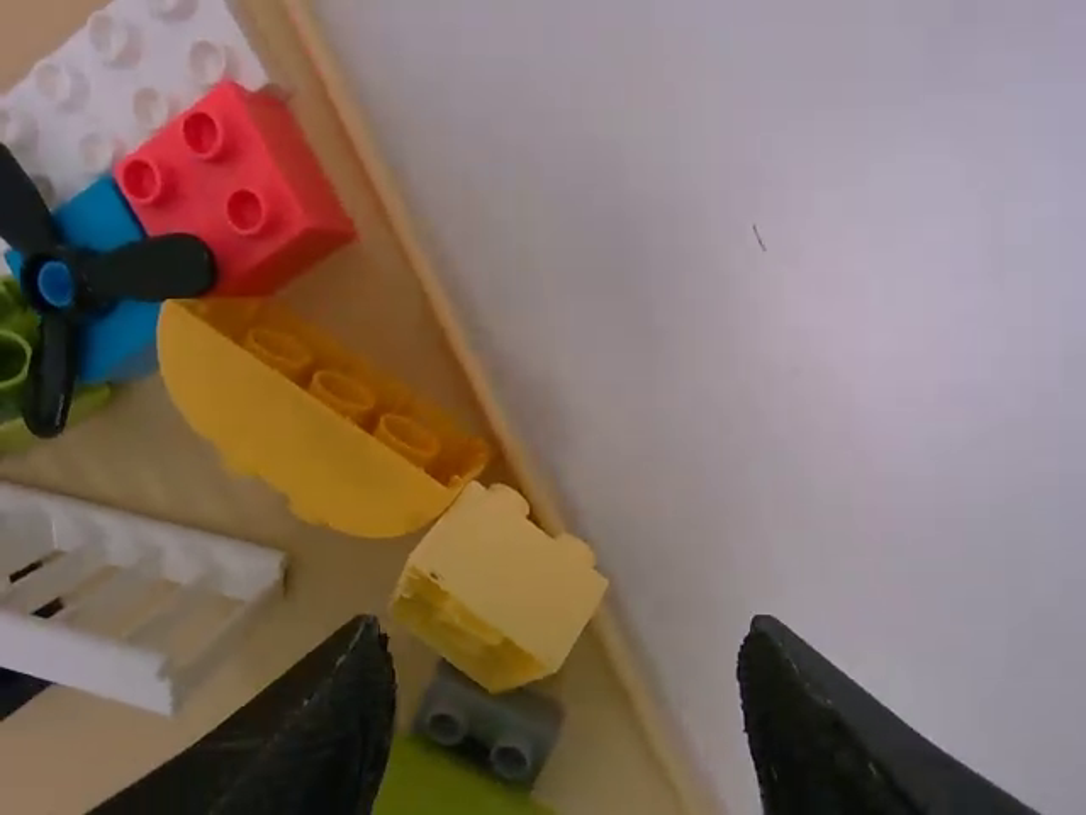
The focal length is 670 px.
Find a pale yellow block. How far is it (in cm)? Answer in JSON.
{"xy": [506, 586], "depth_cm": 11.8}
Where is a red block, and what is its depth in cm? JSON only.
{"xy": [240, 189], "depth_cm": 12.3}
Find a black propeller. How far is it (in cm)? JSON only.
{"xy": [128, 274], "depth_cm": 12.7}
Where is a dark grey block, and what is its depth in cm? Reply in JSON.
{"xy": [487, 722], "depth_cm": 14.2}
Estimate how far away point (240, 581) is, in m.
0.165
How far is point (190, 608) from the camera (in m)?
0.157
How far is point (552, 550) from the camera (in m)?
0.123
